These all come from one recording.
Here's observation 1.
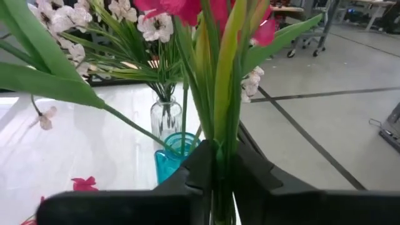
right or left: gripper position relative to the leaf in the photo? Right.
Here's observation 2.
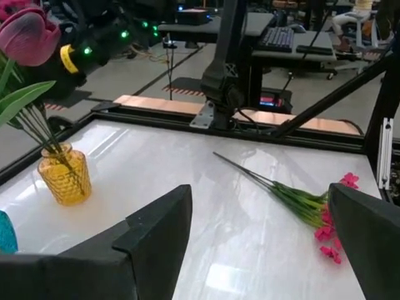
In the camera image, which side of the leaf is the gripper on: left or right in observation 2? Right.
